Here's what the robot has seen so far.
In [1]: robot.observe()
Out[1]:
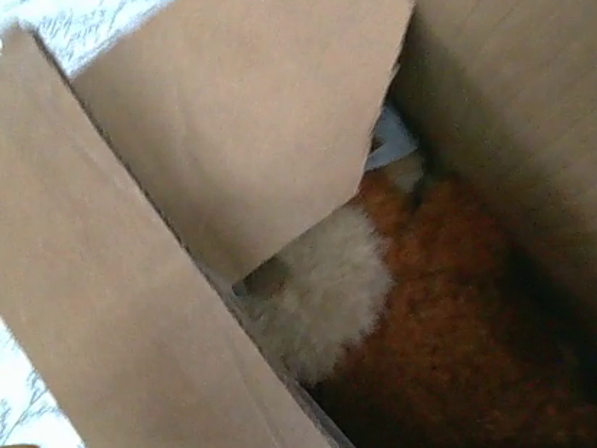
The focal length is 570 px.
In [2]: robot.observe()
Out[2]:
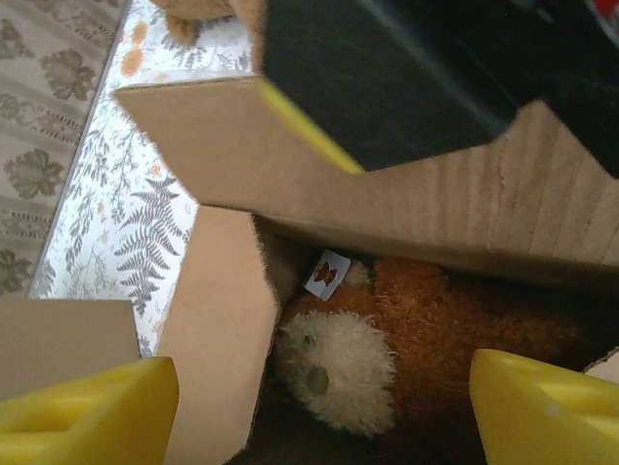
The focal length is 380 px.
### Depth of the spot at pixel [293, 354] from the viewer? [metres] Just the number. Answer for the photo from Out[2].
0.227

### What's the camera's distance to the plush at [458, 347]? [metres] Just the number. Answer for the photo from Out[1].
0.195

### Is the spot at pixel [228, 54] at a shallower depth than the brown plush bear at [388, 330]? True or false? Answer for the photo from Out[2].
False.

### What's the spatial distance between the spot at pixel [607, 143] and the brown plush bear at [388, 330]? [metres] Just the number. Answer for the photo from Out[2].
0.180

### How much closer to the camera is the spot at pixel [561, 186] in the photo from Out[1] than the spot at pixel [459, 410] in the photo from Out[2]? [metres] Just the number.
0.061

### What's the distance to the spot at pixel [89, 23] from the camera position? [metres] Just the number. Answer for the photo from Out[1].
0.323

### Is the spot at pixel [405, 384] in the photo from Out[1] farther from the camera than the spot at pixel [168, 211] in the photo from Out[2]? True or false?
False.

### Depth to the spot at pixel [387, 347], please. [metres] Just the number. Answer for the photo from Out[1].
0.198

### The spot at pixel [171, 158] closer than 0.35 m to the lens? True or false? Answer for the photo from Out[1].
True.

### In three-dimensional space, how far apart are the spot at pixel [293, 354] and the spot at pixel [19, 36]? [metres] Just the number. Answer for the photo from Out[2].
0.515

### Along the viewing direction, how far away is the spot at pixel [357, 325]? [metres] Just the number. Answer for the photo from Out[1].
0.199

